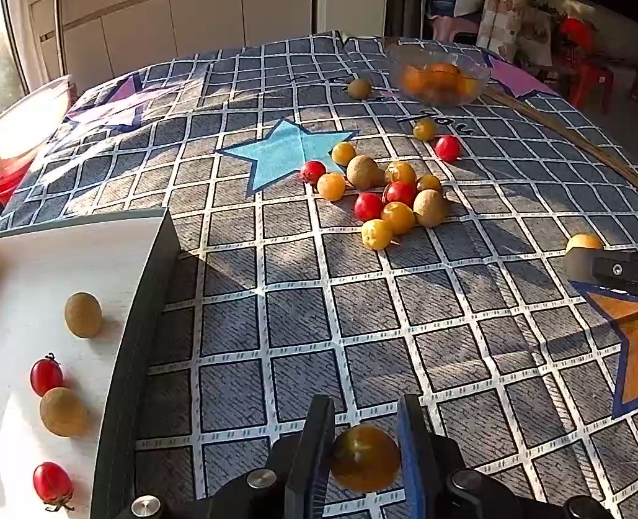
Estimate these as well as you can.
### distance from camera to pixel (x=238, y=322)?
21.1 centimeters

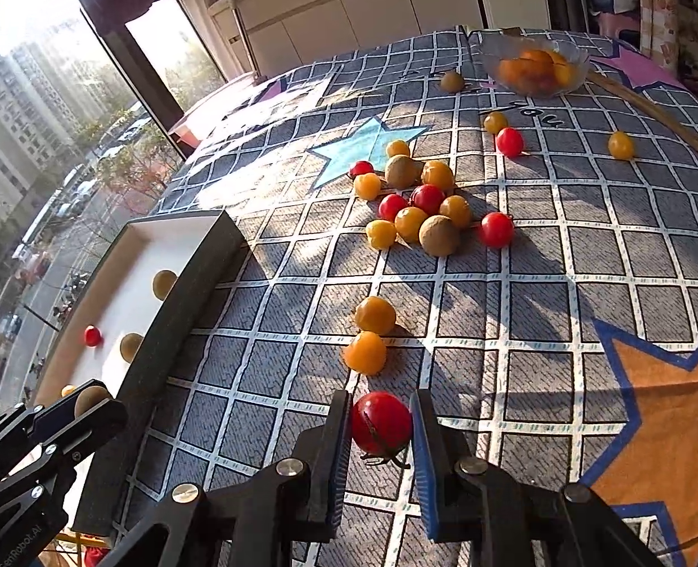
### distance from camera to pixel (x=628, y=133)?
21.7 centimeters

